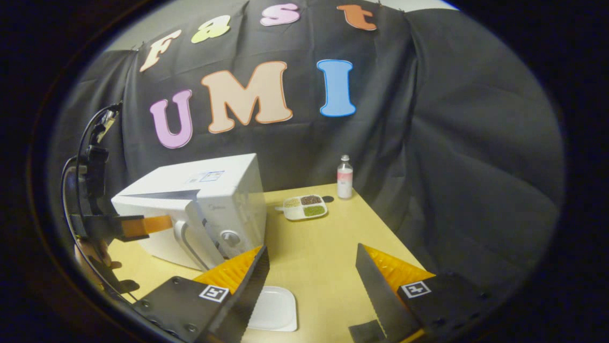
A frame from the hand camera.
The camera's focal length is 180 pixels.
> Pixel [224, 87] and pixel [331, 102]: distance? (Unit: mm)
472 mm
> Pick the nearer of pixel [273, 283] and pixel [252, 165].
Pixel [273, 283]
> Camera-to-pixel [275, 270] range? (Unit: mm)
372 mm
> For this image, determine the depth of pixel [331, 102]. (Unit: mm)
685 mm
